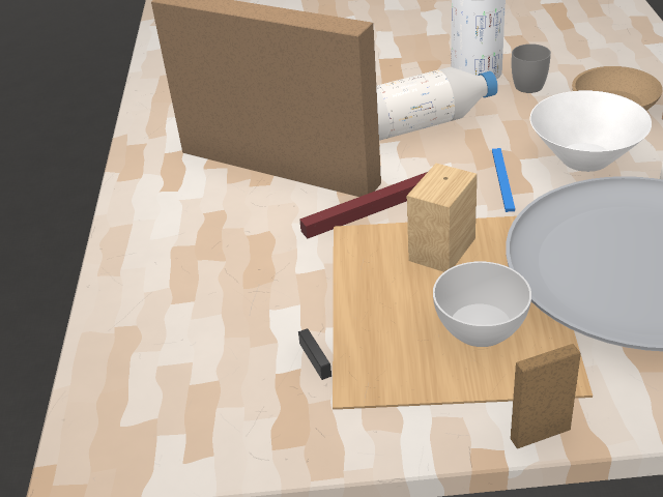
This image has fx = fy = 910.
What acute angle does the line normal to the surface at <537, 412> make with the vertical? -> around 90 deg
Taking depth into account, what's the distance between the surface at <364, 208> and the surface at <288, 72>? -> around 16.2 centimetres
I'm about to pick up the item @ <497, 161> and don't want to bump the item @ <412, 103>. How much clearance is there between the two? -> around 6.5 centimetres
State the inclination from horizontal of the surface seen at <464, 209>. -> around 90 deg
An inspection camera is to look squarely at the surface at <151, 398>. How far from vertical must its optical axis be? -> around 0 deg
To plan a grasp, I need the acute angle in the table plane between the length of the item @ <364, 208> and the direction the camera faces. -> around 66 deg
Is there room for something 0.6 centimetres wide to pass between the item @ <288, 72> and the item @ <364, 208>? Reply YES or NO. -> YES
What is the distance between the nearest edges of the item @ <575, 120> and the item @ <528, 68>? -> around 8.7 centimetres
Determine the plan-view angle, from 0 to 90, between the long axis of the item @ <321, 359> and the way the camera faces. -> around 21 deg
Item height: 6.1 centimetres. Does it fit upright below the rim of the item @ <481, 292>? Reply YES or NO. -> NO
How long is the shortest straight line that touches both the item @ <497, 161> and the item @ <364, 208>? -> around 6.8 centimetres
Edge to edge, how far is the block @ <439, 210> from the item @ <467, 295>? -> around 3.7 centimetres
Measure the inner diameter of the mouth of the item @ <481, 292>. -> around 8.2 centimetres
